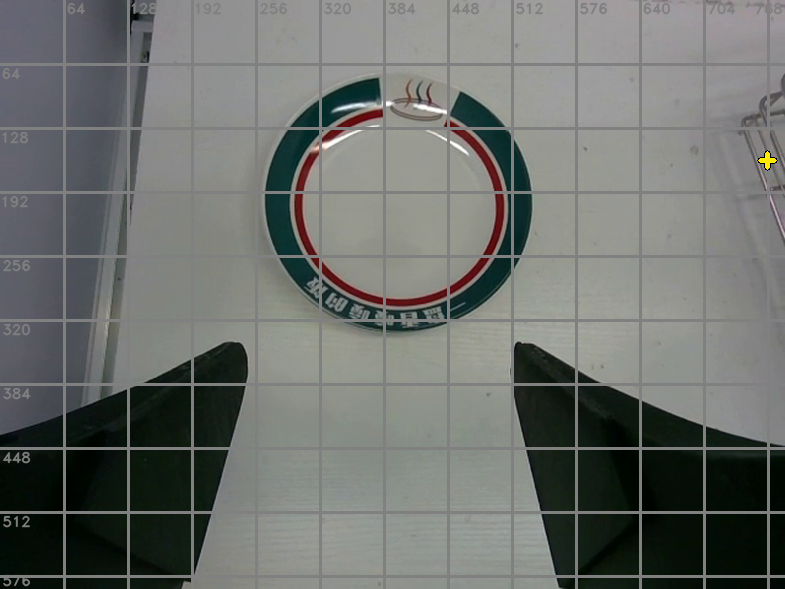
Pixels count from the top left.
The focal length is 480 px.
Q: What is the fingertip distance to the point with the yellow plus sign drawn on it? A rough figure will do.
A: The gap from the gripper tips to the point with the yellow plus sign drawn on it is around 44 cm.
